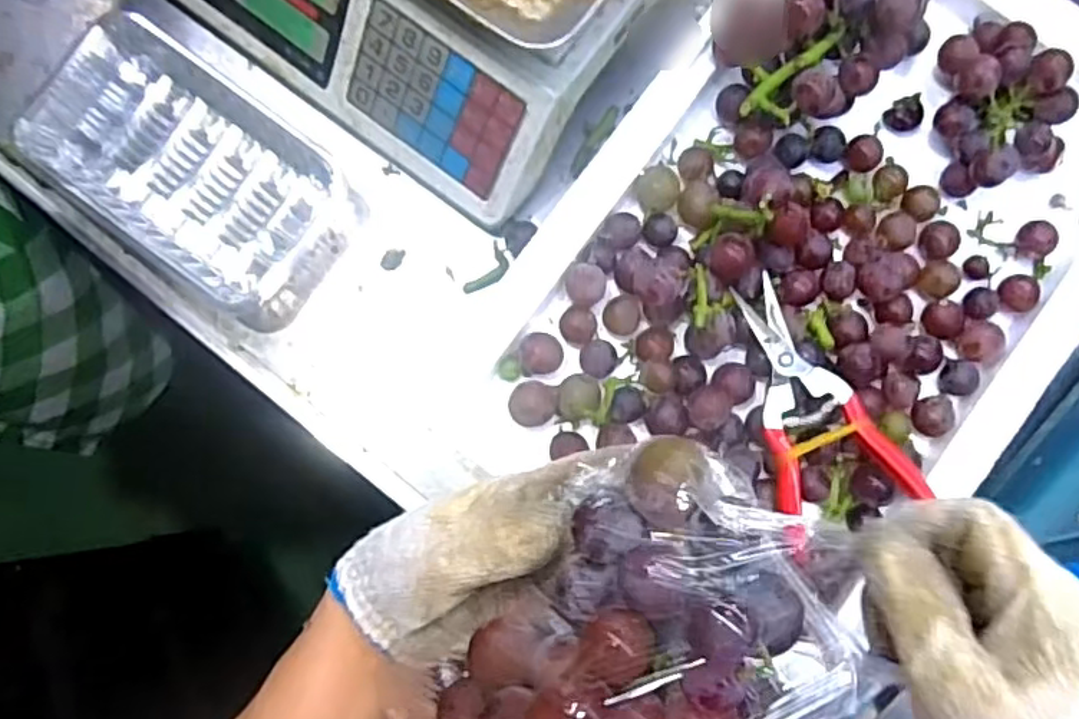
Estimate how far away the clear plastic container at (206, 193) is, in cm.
51.0
